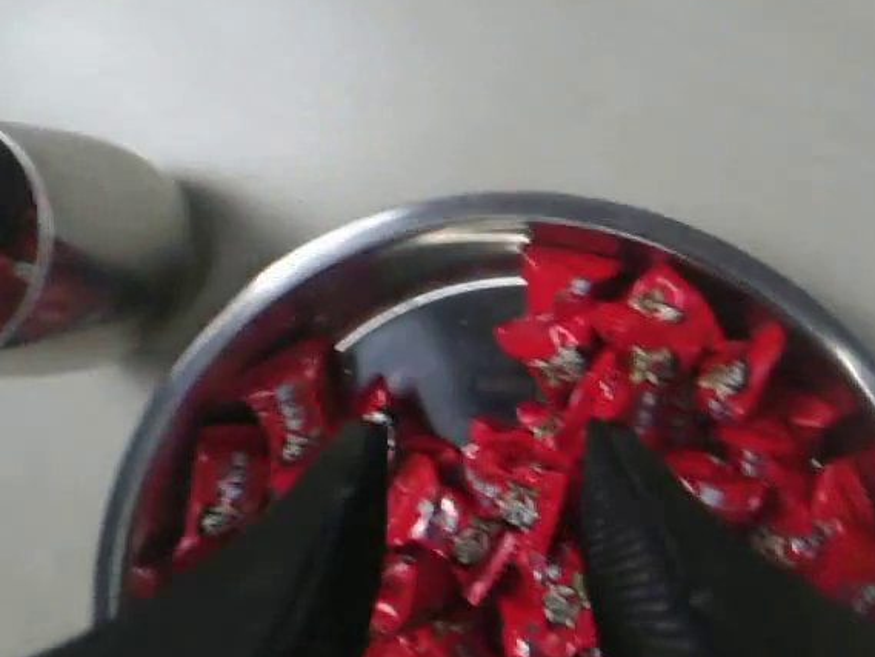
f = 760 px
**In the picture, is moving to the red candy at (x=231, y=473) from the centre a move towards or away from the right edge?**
Away from.

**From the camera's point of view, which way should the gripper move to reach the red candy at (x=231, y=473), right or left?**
Left.

